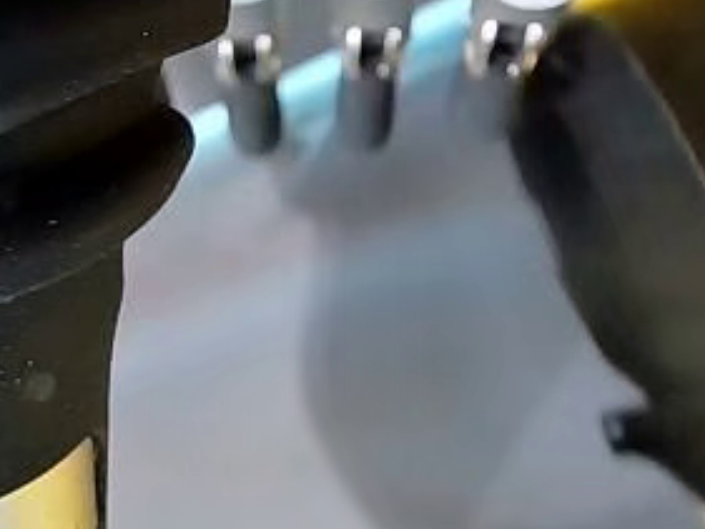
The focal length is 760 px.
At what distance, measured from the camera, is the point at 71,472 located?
0.091 meters

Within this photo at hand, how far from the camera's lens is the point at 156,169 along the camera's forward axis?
7.1cm

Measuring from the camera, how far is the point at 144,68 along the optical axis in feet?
0.221

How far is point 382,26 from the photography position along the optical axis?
0.557ft

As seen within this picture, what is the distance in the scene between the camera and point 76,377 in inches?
3.20
